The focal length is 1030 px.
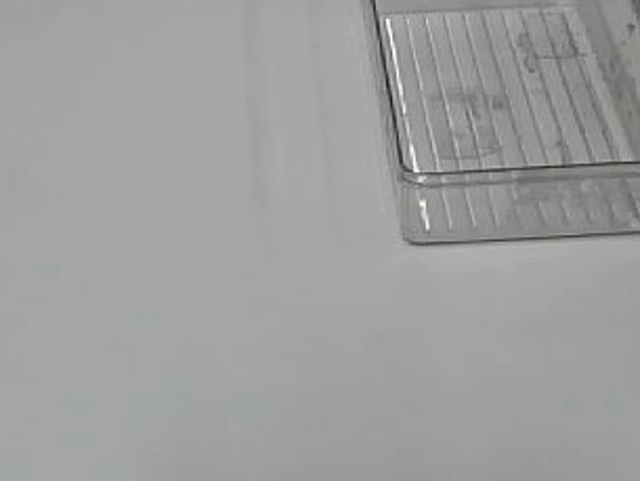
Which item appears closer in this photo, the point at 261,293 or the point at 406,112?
the point at 261,293

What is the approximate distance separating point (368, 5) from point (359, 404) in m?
0.225

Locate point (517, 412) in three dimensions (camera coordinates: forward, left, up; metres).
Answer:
(0.419, -0.080, -0.070)

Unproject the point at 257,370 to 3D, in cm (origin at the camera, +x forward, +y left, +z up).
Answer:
(43.1, 2.6, -5.5)

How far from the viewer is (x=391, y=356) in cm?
43.7

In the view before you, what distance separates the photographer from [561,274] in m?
0.469

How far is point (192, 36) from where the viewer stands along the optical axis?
580 mm

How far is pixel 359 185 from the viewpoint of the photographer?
50.5 cm

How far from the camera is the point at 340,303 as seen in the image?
0.456 m

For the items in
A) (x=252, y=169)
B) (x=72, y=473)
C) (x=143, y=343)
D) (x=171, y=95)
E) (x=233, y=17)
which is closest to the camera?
(x=72, y=473)

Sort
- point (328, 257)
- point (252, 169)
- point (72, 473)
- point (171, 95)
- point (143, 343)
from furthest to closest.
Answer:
point (171, 95) → point (252, 169) → point (328, 257) → point (143, 343) → point (72, 473)

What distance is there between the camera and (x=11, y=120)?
533 mm

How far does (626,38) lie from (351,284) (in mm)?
196

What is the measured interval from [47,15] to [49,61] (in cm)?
4.3

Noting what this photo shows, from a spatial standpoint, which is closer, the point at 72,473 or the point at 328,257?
the point at 72,473

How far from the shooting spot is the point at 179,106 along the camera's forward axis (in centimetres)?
54.2

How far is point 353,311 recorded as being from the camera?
453 mm

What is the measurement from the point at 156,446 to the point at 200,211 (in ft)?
0.421

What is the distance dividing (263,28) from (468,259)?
0.197 meters

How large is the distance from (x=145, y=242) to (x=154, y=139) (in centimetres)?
7.0

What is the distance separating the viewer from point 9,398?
0.421m

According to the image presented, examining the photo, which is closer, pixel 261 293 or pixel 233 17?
pixel 261 293

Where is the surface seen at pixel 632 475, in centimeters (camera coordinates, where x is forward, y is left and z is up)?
(40.1, -12.0, -9.0)
